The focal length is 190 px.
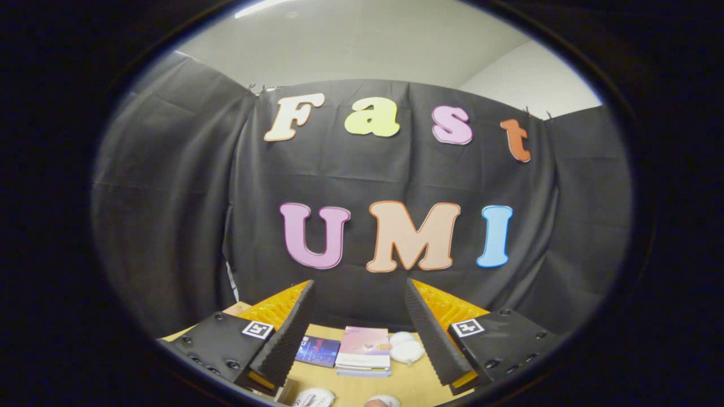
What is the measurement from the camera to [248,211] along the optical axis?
79.3cm

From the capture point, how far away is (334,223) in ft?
2.46

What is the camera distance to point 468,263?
68.3 cm

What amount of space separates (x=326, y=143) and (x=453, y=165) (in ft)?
1.90

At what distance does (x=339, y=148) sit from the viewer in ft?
2.52

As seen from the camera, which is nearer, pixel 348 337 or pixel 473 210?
pixel 348 337

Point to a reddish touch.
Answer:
[382,401]

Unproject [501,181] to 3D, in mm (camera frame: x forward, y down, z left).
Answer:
(690, -160, -632)

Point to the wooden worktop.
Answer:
[408, 387]

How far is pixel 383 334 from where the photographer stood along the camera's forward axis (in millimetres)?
525

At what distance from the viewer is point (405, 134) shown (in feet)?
2.45

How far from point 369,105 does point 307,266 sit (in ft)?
3.04

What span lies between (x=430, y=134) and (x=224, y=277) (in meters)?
1.31

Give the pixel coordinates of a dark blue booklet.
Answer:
(318, 351)

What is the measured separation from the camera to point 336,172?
765mm

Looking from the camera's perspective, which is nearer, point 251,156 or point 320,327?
point 320,327

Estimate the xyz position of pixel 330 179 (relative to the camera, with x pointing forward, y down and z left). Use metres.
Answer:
(0.767, -0.153, 0.155)

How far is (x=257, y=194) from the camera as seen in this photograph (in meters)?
0.80

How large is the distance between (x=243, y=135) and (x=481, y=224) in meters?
1.33
